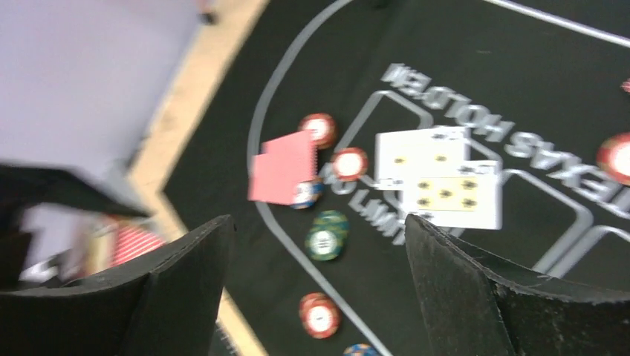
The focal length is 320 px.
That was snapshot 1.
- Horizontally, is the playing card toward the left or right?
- Right
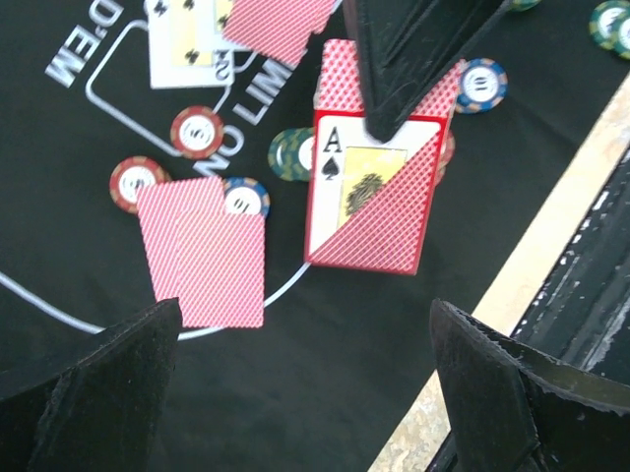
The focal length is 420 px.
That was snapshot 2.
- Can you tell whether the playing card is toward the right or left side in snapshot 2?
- Left
